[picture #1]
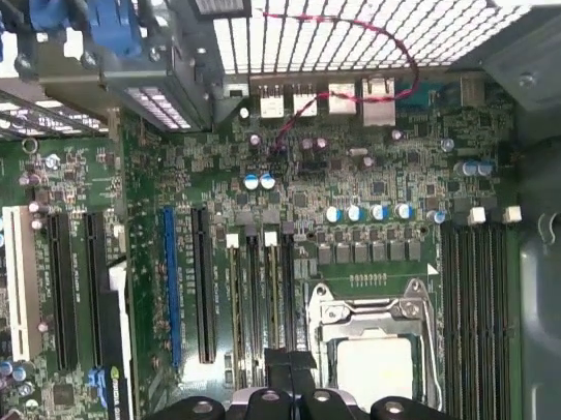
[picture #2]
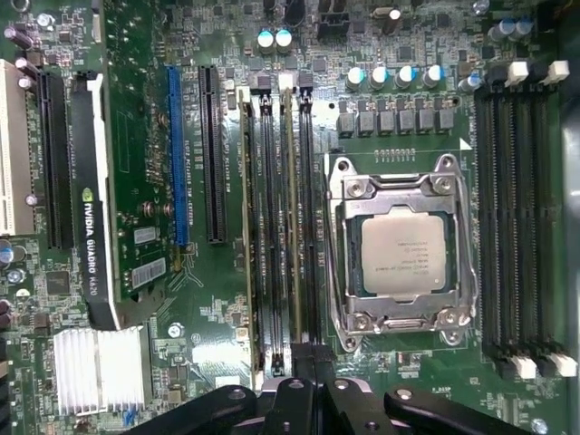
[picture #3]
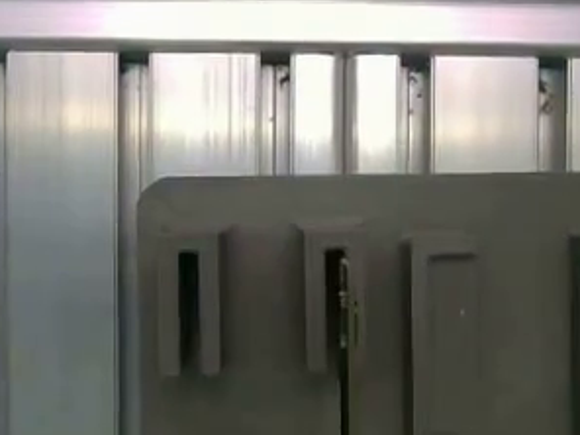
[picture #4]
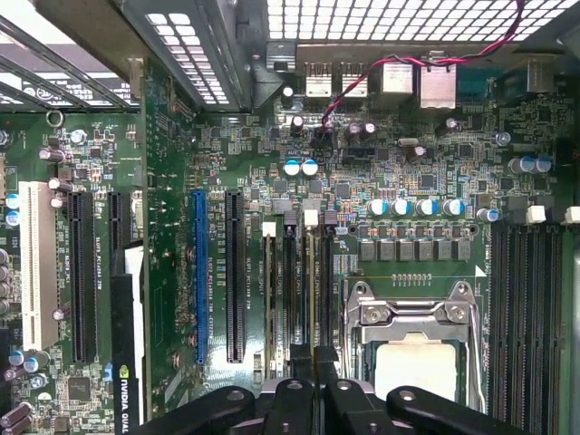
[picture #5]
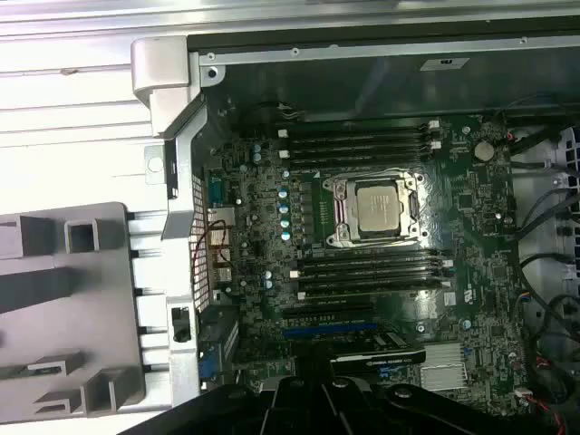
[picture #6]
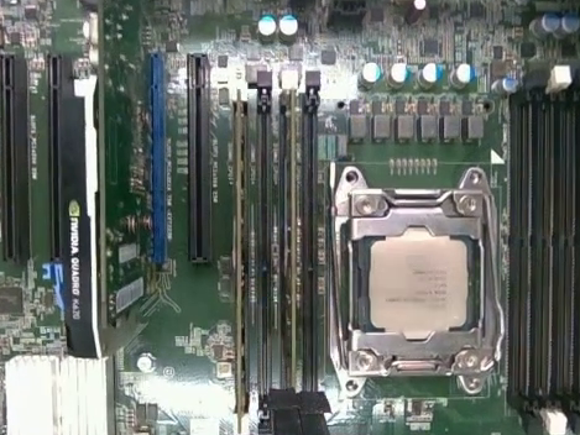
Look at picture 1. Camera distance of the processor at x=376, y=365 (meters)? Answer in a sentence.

The processor at x=376, y=365 appears at a camera distance of 0.24m.

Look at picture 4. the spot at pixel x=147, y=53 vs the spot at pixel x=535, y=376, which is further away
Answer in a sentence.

Looking at the spot at pixel x=147, y=53 and the spot at pixel x=535, y=376, the one further back is the spot at pixel x=535, y=376.

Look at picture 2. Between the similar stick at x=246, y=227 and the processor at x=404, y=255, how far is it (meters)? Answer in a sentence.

The straight-line distance between the processor at x=404, y=255 and the similar stick at x=246, y=227 is 0.08m.

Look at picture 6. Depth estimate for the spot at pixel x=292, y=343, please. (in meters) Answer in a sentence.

The camera is separated from the spot at pixel x=292, y=343 by 0.22m.

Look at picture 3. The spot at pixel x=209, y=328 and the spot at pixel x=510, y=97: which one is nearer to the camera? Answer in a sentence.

In the depth comparison of the spot at pixel x=209, y=328 and the spot at pixel x=510, y=97, the closer one is the spot at pixel x=209, y=328.

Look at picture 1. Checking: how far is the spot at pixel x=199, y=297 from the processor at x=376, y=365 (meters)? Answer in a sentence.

The 3D distance between the spot at pixel x=199, y=297 and the processor at x=376, y=365 comes to 0.11m.

